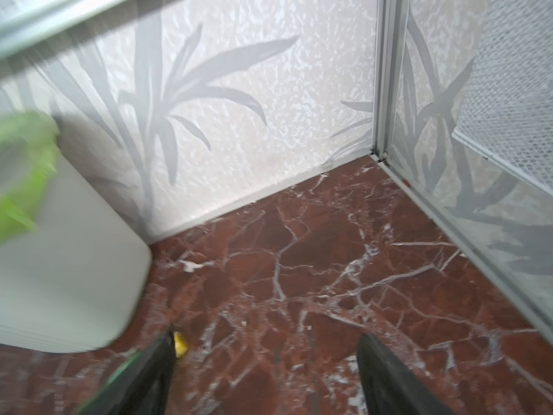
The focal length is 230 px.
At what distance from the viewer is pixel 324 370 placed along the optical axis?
0.987 ft

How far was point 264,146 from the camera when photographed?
505 mm

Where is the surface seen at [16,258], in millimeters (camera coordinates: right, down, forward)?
(-297, 54, 248)

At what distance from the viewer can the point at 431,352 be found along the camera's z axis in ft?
0.945

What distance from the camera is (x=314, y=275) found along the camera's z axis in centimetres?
38.1

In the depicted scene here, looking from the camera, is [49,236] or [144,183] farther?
[144,183]

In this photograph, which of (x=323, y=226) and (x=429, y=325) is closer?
(x=429, y=325)

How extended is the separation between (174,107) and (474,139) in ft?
1.542

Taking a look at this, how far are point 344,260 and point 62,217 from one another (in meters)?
0.418

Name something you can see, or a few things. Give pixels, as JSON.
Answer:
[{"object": "green bottle", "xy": [124, 367]}]

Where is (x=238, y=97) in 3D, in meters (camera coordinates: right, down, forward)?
(-0.072, -0.190, 0.428)

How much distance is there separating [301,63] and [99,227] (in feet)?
1.418

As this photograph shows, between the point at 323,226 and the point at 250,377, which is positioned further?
the point at 323,226

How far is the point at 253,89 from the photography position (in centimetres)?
42.8

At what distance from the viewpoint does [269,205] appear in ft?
1.637

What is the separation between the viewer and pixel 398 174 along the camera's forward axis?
0.473 meters

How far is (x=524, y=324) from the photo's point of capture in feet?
0.938

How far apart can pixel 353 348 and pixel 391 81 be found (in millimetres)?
433
